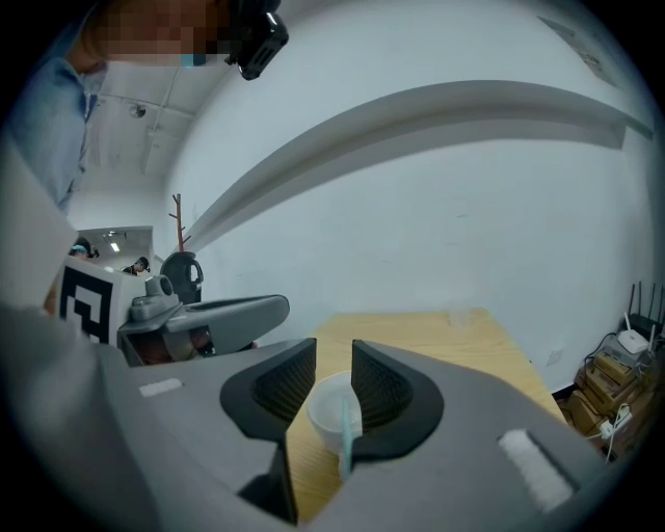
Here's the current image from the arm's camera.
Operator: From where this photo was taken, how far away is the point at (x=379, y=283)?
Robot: 567mm
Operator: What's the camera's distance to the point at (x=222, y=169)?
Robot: 709mm
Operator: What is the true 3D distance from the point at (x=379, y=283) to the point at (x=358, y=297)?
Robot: 105mm
